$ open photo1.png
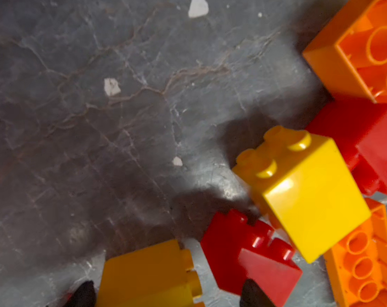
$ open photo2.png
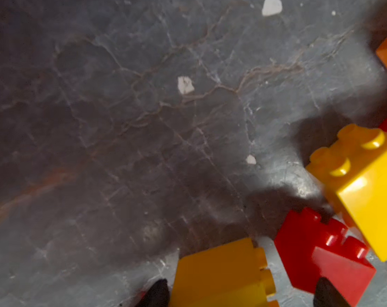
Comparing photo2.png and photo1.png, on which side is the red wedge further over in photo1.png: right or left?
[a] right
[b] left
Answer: b
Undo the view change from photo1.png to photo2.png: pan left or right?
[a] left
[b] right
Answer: b
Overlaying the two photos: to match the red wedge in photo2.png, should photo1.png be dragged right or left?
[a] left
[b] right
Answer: b
